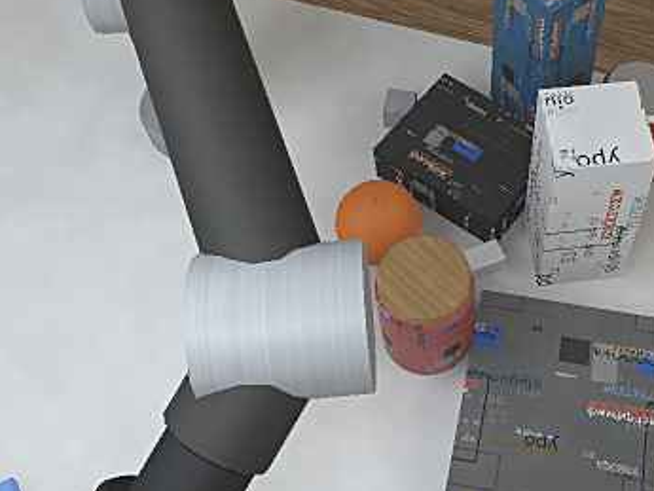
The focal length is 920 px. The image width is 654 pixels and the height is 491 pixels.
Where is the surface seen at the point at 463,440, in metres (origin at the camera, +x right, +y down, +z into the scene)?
(0.104, 0.148, 0.706)

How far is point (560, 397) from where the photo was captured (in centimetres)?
71.1

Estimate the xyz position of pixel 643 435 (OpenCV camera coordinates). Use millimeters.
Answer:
(240, 144, 688)

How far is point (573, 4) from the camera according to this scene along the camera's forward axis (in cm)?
72.5

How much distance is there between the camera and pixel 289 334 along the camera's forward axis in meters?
0.450

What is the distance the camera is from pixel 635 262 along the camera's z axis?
2.606ft

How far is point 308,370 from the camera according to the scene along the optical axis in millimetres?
455

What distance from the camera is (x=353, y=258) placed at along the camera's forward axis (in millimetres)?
462

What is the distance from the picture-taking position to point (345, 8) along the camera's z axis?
2096mm

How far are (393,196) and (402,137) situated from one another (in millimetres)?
80

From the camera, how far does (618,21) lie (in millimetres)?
1986

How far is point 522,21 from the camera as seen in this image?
0.764 meters

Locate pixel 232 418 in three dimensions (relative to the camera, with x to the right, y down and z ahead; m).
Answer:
(-0.044, 0.083, 0.464)
